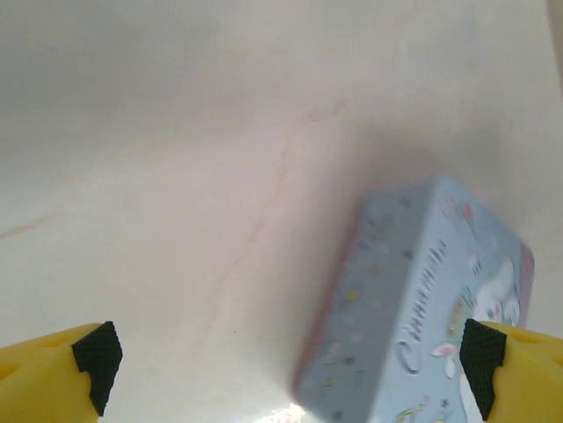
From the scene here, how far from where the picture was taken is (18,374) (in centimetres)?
6.6

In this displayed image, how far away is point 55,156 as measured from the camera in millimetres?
186

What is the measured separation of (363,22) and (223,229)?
9.07 inches

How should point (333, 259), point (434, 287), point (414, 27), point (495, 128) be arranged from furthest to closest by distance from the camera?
point (495, 128), point (414, 27), point (333, 259), point (434, 287)

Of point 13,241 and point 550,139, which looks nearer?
point 13,241

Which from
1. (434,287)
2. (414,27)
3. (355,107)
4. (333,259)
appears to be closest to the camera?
(434,287)

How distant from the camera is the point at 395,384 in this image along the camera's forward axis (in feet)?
0.620

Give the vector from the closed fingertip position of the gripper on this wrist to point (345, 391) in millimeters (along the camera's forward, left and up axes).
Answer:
(108, -35, -71)

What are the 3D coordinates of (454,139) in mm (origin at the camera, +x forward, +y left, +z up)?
(360, -180, 74)

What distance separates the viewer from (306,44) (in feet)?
0.909

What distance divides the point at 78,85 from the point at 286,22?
0.160 m

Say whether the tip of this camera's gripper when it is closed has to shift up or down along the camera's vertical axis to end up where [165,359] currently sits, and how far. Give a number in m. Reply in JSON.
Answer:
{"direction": "down", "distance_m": 0.052}

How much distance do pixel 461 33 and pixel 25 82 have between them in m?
0.416

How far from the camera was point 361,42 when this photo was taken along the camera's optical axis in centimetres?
30.7

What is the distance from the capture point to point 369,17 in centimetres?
31.5

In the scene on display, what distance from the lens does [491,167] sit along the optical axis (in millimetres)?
388

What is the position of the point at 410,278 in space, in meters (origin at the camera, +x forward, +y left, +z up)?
(0.205, -0.076, -0.040)

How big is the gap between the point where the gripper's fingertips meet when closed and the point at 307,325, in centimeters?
16.7

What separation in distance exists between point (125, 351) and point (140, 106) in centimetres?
14.3

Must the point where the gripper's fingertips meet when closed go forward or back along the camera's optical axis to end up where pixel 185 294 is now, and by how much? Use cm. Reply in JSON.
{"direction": "forward", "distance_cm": 11.8}

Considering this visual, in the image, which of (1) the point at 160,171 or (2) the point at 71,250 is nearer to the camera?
(2) the point at 71,250

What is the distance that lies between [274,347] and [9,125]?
203 mm

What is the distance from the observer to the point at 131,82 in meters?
0.209

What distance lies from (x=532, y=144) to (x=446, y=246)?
0.326 meters

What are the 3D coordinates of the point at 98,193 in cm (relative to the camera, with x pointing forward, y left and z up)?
(19.4, 10.3, 1.0)

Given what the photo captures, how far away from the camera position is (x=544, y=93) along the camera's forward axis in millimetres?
468

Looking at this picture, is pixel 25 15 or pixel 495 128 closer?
pixel 25 15
